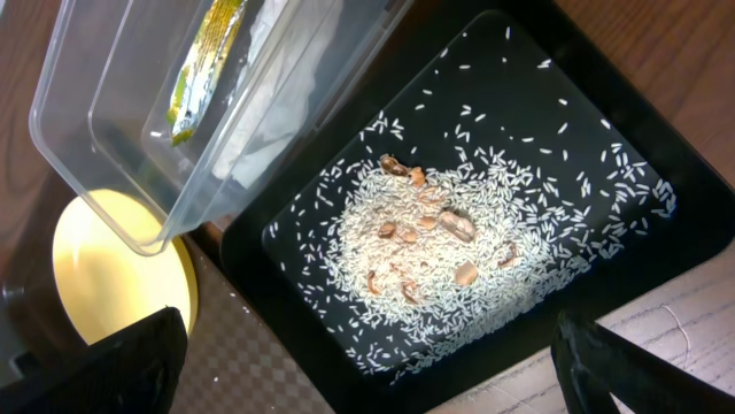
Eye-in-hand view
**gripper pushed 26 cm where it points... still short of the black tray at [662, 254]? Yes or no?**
no

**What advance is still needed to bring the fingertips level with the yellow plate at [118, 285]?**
23.7 cm

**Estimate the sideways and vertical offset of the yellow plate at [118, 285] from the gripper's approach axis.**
25.3 cm left and 16.1 cm down

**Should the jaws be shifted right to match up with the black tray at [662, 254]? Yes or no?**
yes

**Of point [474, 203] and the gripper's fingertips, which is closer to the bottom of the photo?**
the gripper's fingertips

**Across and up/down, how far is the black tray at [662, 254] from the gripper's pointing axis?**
16.7 cm right and 4.0 cm down

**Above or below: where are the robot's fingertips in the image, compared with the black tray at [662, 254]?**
below

